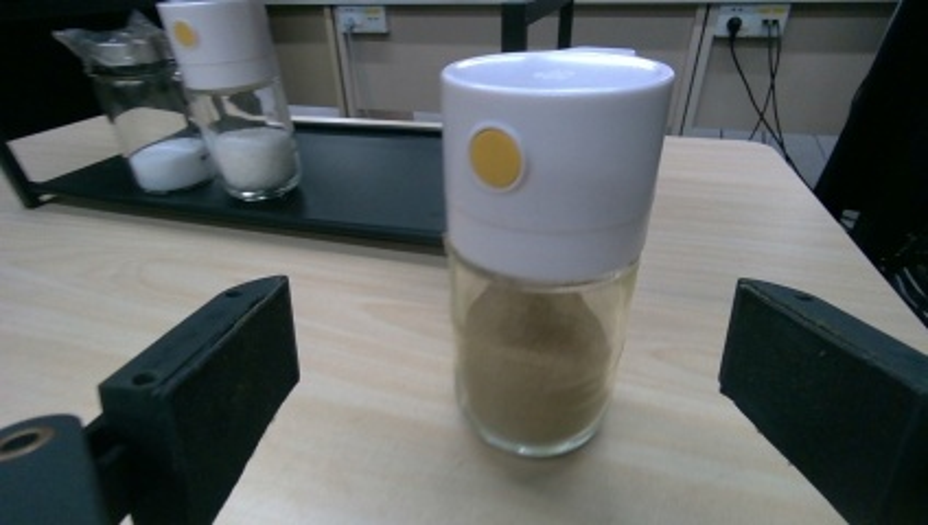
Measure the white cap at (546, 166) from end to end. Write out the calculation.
Actual size ≈ 5.4 cm
Edges: (445, 166), (657, 166)
Size in pixels = 657 − 445 = 212 px
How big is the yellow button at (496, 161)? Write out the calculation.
Actual size ≈ 1.3 cm
Edges: (496, 130), (496, 187)
Size in pixels = 187 − 130 = 57 px
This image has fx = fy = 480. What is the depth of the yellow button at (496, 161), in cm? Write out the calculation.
Depth = focal length × actual size ÷ size in pixels = 480 × 1.3 ÷ 57 = 10.9 cm
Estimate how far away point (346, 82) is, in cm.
175.7
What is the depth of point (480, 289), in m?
0.137
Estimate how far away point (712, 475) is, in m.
0.166
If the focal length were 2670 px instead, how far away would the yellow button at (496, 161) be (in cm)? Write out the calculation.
Depth = focal length × actual size ÷ size in pixels = 2670 × 1.3 ÷ 57 = 60.9 cm
